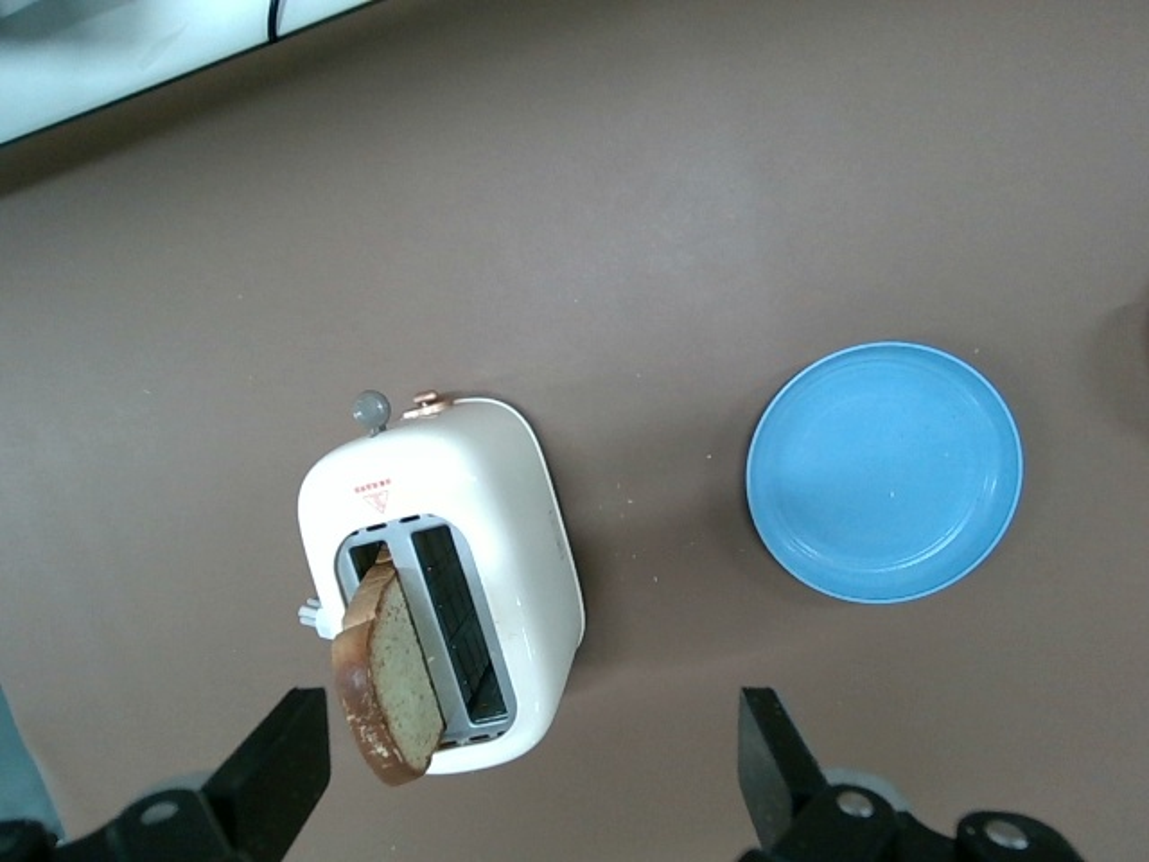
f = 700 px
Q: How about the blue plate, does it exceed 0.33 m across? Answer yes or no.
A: no
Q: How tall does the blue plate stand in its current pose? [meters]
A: 0.016
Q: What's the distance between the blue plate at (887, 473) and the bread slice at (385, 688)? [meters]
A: 0.392
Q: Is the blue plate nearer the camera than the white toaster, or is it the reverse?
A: white toaster
